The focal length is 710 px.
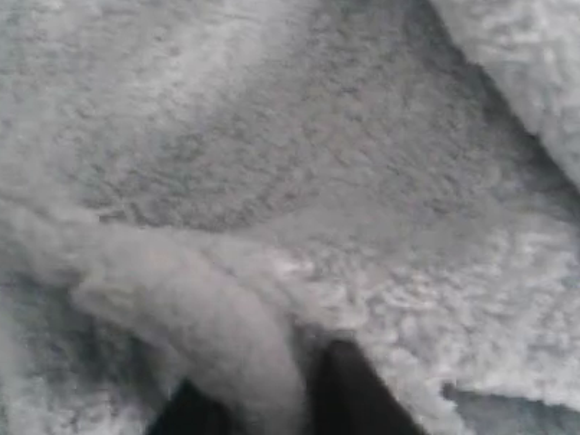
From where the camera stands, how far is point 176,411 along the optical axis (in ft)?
0.30

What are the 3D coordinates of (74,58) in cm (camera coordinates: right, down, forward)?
(-4.1, -3.1, 13.6)

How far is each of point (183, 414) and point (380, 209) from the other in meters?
0.06

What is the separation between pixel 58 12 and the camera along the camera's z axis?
0.13 m

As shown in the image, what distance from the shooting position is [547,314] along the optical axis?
134 mm

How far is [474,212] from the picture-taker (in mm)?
137

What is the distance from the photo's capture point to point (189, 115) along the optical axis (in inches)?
5.37

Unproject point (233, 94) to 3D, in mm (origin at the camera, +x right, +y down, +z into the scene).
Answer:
(-11, -24, 137)

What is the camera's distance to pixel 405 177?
0.14 meters

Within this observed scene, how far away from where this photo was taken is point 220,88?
13.7 cm

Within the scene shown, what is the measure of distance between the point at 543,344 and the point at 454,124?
0.147 ft

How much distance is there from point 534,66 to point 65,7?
0.09 metres

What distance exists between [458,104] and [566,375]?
2.17 inches

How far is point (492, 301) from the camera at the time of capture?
13.3 cm

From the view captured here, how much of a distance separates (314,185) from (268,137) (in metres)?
0.01

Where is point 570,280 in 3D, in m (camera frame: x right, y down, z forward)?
(0.053, 0.012, 0.136)

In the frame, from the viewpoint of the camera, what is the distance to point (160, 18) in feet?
0.45

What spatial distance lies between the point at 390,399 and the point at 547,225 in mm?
57
